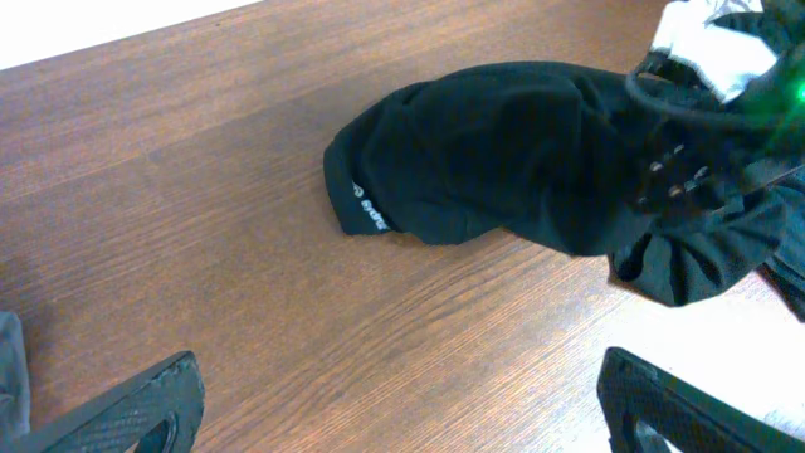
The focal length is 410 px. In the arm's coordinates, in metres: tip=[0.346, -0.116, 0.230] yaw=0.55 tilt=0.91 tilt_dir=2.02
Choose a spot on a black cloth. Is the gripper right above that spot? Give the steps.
Black cloth: pixel (498, 174)
Going straight down, the gripper lands at: (362, 406)
Offset right in the picture ≈ 0.103 m
Offset up in the picture ≈ 0.177 m
Picture right, in the arm's axes = (cos(yaw), sin(yaw)) = (cos(0.55), sin(0.55)) = (0.853, 0.523)
Picture up, in the arm's axes = (-sin(yaw), cos(yaw)) = (-0.523, 0.853)
Move = offset right * picture right + offset up * picture up = 0.103 * (0.853, 0.523) + 0.177 * (-0.523, 0.853) = (-0.005, 0.205) m
Target = tip + move = (0.346, -0.116) + (-0.005, 0.205) = (0.341, 0.089) m
Length of the move = sqrt((-0.005)^2 + 0.205^2) = 0.205 m
Lined up (within 0.02 m)? 0.205 >= 0.02, so no
